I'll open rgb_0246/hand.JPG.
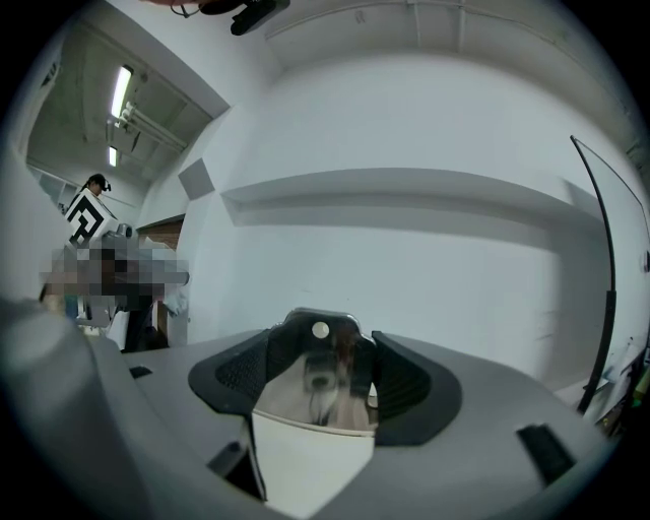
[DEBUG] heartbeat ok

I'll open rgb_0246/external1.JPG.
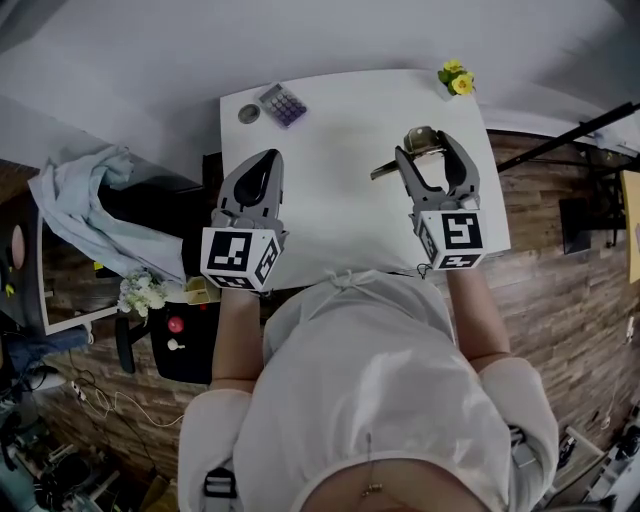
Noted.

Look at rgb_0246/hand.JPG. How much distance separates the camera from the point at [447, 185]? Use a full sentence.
The camera sees the point at [447, 185] at a depth of 0.426 m.
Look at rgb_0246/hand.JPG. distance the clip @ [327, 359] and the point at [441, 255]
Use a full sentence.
The point at [441, 255] lies at a distance from the clip @ [327, 359] of about 0.560 m.
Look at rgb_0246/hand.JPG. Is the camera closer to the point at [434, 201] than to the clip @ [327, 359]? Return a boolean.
False
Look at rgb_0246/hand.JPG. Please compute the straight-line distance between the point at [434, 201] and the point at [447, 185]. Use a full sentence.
The point at [447, 185] lies at a distance from the point at [434, 201] of about 0.087 m.
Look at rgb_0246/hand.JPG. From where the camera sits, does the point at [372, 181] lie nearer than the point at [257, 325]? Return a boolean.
True
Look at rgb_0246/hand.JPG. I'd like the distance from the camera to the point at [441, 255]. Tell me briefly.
The point at [441, 255] is at a depth of 0.469 m.
